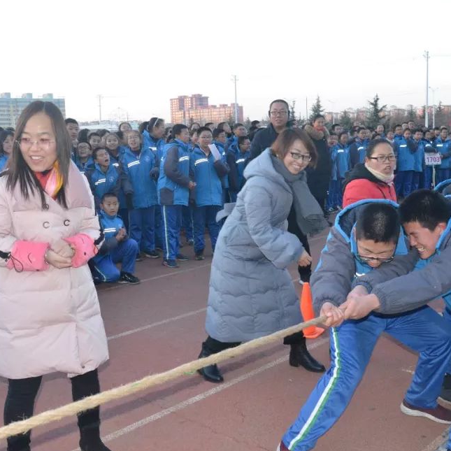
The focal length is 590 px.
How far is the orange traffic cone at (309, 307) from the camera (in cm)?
389.8
